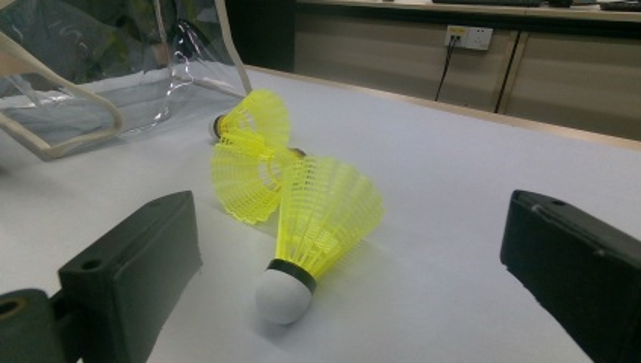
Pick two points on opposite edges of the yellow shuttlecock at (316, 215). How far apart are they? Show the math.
Actual span ≈ 7.5 cm
Endpoints: (259, 284), (355, 169)
Apparent span = √((355 − 259)² + (284 − 169)²) = 150 px
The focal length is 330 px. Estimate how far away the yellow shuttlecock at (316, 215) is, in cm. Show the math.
Distance from the camera = focal length × actual span ÷ apparent span = 330 × 7.5 ÷ 150 = 16.5 cm
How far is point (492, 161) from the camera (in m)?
0.31
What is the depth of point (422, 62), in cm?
148.6
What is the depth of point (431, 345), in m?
0.15
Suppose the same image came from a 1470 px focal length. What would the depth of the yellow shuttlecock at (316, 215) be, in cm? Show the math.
Distance from the camera = focal length × actual span ÷ apparent span = 1470 × 7.5 ÷ 150 = 73.5 cm
